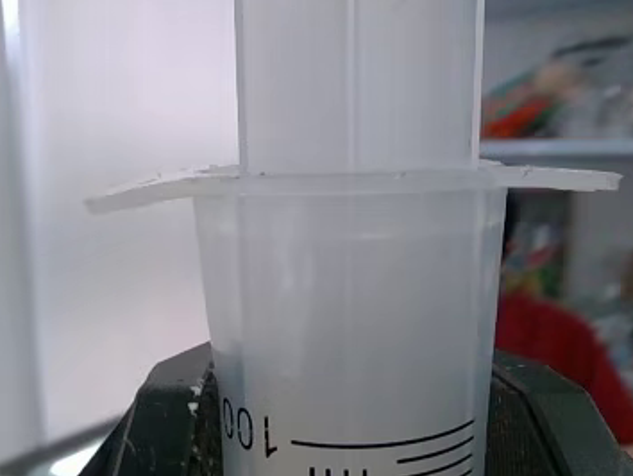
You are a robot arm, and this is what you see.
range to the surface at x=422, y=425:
77 millimetres.
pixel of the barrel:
x=358, y=467
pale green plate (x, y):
No pale green plate visible.
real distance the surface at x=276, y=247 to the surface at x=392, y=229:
13 millimetres.
